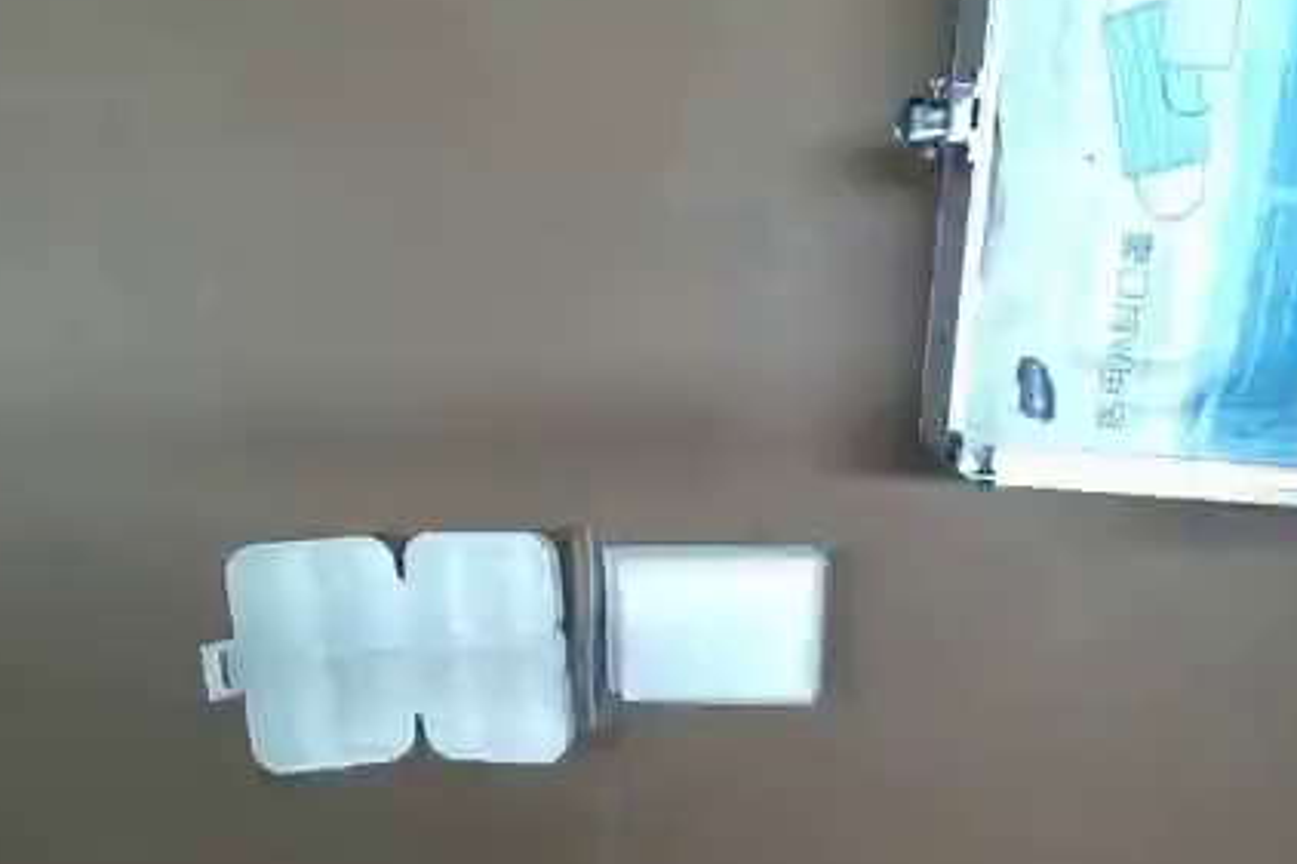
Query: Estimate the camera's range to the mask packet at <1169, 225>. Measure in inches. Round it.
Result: 17 in
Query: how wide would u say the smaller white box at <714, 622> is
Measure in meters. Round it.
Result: 0.10 m
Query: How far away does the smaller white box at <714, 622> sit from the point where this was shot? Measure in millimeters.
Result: 540 mm
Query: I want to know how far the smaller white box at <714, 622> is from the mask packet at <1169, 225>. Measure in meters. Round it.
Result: 0.25 m
